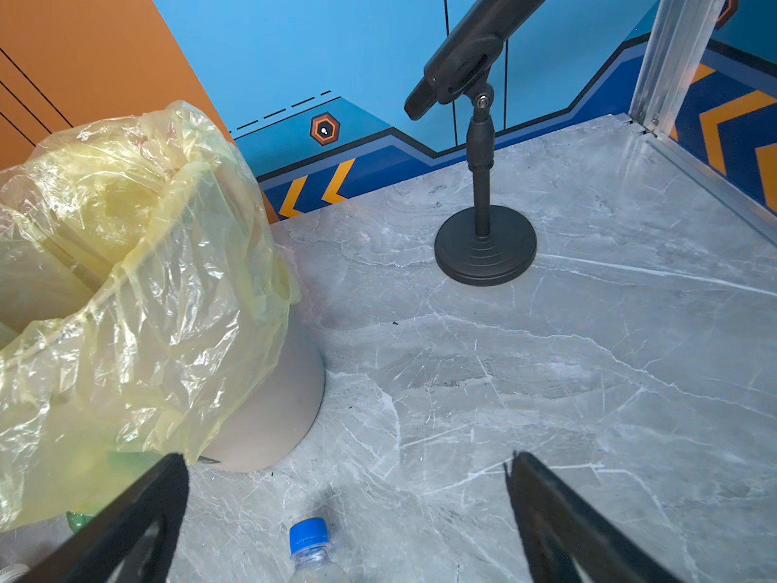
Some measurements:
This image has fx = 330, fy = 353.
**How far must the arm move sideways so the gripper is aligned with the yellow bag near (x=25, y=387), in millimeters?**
About 132 mm left.

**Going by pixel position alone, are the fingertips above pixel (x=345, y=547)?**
Yes.

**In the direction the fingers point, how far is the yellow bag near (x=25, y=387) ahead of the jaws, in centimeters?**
4.3 cm.

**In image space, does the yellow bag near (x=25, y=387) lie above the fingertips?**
Yes.

